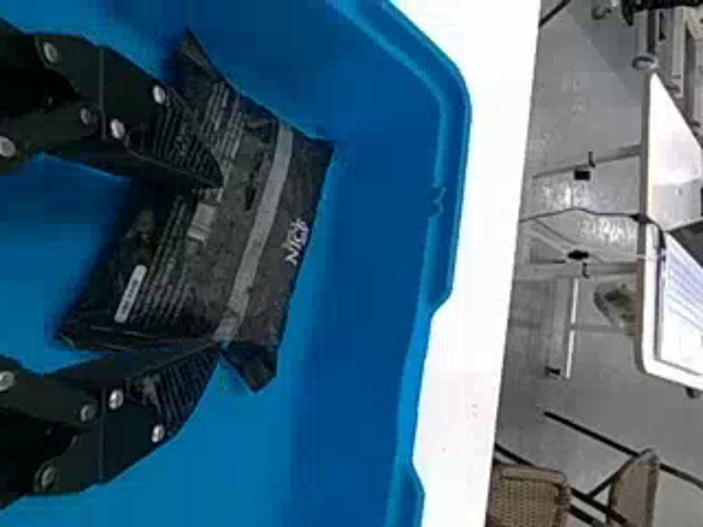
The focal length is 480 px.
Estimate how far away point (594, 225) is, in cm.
248.1
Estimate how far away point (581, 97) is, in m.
2.394
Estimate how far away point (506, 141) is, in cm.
42.4
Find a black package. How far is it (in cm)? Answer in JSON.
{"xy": [196, 273], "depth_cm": 19.9}
